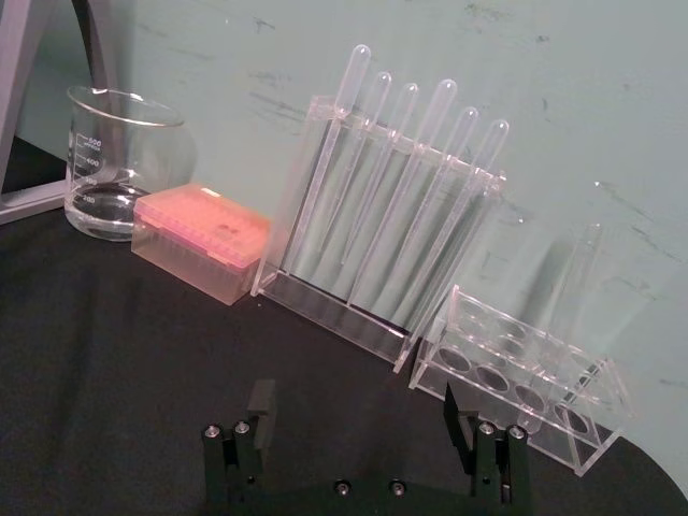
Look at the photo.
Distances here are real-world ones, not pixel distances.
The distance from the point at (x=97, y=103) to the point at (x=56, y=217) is 11.3 centimeters.
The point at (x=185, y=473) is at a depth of 23.6 centimeters.
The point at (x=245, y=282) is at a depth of 37.6 centimeters.
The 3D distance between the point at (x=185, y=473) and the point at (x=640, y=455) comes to 40.4 centimeters.
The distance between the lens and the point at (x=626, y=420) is 33.9 centimeters.
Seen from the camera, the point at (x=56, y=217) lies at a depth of 39.3 centimeters.
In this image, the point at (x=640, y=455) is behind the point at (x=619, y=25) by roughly 9.4 centimeters.
